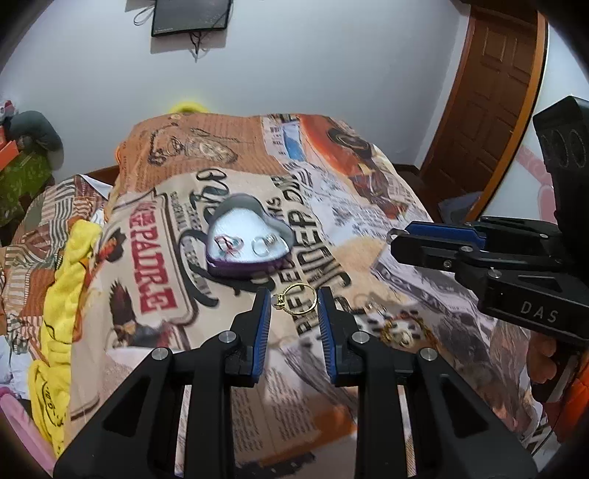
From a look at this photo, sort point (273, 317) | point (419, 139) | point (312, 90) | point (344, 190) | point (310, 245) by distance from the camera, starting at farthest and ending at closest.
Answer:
1. point (419, 139)
2. point (312, 90)
3. point (344, 190)
4. point (310, 245)
5. point (273, 317)

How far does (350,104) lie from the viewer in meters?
1.387

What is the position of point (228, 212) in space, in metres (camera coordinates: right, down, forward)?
(-0.082, -0.031, 0.271)

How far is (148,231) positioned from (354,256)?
25.6 cm

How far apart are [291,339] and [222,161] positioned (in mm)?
409

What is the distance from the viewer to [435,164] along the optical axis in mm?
1775

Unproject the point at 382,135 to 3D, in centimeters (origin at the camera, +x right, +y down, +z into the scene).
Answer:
(73.4, -86.4, 167.3)

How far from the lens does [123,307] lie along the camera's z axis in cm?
16.7

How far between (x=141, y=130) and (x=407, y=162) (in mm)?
2256

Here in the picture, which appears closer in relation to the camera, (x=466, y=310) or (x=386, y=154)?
(x=466, y=310)

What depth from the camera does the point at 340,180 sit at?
0.508 metres

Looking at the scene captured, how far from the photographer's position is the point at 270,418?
128 mm

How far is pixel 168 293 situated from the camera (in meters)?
0.194

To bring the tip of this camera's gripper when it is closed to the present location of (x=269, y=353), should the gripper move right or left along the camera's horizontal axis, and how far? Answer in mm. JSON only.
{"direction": "left", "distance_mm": 23}

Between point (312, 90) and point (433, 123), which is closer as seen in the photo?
point (312, 90)

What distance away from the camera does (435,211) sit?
1581 millimetres

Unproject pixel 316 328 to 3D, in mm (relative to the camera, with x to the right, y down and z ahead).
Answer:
(19, 79, 184)

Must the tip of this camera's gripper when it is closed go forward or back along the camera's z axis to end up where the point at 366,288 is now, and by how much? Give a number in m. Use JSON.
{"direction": "forward", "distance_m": 0.093}

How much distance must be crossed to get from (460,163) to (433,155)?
0.317 metres

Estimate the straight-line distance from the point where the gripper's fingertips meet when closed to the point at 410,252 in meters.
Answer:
0.074

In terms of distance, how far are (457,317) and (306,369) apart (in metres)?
0.190

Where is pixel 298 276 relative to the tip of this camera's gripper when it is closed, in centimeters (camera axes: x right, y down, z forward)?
(0.4, 1.0, 13.0)

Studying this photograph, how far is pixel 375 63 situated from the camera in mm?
1167

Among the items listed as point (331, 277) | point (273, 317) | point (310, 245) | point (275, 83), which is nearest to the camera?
point (273, 317)

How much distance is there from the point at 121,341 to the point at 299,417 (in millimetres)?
163

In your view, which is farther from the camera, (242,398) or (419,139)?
(419,139)

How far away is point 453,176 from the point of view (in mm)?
1613
